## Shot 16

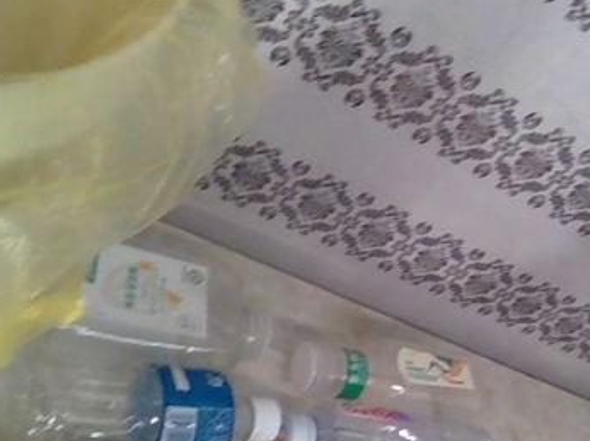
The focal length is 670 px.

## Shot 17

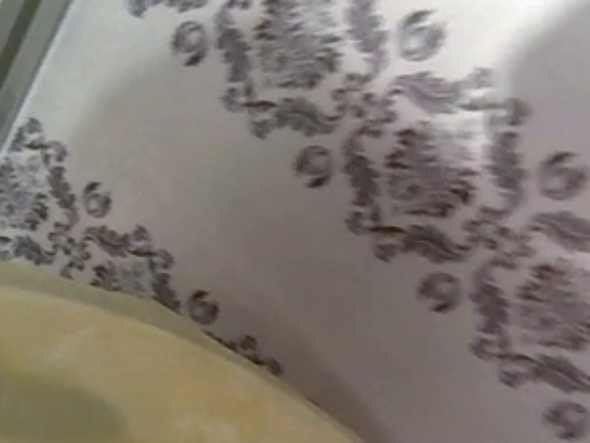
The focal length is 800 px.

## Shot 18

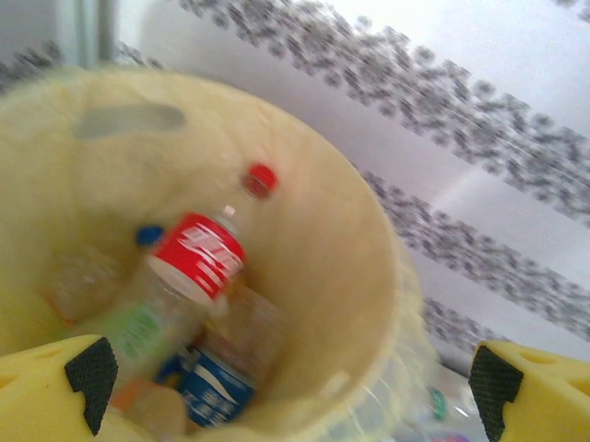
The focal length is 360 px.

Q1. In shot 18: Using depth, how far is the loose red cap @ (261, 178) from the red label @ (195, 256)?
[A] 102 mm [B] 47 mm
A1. A

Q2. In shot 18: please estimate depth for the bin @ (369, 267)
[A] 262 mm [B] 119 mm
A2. A

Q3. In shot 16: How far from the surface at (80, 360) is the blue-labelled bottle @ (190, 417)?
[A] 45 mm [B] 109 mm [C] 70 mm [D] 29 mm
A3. C

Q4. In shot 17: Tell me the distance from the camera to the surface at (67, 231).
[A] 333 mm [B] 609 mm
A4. A

